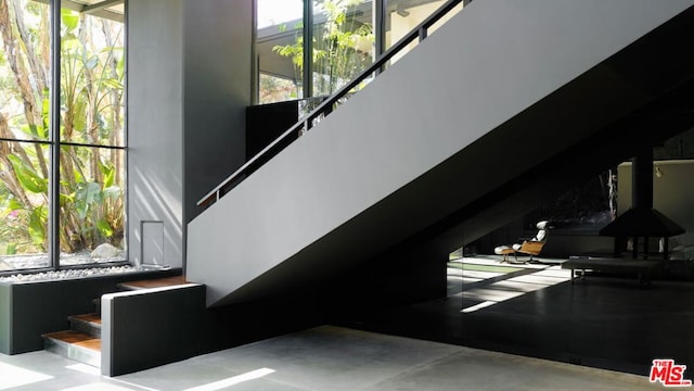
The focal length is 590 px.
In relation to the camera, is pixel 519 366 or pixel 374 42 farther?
pixel 374 42

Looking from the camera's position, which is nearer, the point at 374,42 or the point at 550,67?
the point at 550,67

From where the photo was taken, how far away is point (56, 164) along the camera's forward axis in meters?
7.64

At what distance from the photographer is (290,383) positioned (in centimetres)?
518

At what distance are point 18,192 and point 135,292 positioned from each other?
10.5ft

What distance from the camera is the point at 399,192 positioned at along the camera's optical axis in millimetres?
4613

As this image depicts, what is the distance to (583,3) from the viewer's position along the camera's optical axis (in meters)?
3.66

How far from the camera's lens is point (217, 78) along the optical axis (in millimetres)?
8359

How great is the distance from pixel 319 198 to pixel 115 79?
518cm

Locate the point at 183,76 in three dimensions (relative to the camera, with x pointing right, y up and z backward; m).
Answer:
(-2.18, 1.59, -7.94)

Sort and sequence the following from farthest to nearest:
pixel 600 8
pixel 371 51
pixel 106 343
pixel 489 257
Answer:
pixel 371 51, pixel 489 257, pixel 106 343, pixel 600 8

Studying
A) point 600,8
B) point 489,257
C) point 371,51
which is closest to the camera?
point 600,8

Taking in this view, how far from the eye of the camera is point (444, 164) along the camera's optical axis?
14.2 ft

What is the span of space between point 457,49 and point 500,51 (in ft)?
1.04

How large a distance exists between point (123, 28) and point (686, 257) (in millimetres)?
7818

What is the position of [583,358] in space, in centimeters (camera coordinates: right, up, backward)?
(231, -159, -580)

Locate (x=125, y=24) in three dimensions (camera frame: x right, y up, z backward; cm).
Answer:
(-326, 251, -873)

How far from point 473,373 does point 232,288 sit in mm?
2433

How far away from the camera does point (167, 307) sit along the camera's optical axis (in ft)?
19.0

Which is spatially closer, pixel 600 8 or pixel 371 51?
pixel 600 8

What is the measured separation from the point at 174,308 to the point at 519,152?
141 inches

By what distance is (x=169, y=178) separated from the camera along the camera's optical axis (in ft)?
26.7

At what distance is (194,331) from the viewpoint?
6.07 meters
